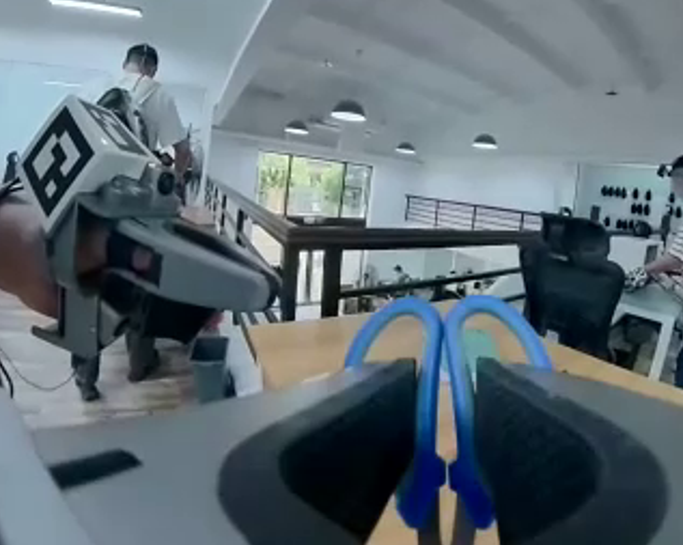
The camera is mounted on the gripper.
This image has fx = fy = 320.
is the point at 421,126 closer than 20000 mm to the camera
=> yes
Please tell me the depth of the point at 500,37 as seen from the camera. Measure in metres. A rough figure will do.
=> 3.33 m, roughly.
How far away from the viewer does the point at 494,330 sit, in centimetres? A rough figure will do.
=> Somewhere near 100 cm.
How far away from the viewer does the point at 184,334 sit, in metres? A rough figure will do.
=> About 0.26 m.
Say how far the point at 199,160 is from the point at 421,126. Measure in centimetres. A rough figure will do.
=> Estimated: 464 cm.
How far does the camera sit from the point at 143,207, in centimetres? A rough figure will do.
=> The depth is 24 cm.
